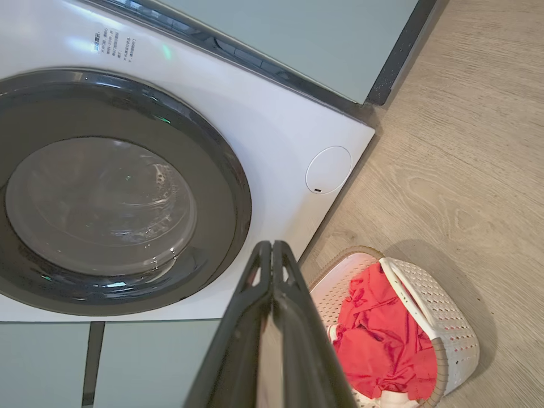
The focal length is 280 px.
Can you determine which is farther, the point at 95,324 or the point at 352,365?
the point at 95,324

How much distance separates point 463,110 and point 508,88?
2.63 inches

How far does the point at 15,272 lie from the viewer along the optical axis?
0.464 metres

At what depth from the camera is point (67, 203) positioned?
469mm

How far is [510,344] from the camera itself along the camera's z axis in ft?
1.165

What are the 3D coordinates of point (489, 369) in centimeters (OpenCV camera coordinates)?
(29.4, 22.5, 36.8)

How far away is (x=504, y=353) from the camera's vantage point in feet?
1.174

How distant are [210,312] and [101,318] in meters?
0.256

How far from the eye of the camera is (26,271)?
47.8 centimetres

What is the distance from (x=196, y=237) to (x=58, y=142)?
0.905ft

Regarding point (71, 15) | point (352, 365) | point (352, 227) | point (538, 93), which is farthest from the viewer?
point (352, 227)

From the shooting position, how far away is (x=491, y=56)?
1.448ft

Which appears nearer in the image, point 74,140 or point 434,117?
point 74,140

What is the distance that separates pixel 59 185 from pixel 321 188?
0.489 meters

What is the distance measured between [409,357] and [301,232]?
34.1 centimetres

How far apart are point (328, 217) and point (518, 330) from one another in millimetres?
413

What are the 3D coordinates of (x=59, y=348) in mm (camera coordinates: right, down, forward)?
(-503, 343, 636)

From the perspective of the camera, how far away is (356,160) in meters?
0.617

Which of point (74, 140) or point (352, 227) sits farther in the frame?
point (352, 227)

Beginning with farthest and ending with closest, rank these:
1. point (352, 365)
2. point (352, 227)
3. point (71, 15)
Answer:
point (352, 227), point (352, 365), point (71, 15)

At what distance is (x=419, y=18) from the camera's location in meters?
0.503

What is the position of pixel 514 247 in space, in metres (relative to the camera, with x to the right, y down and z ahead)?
(0.330, 0.060, 0.374)

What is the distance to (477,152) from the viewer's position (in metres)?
0.438
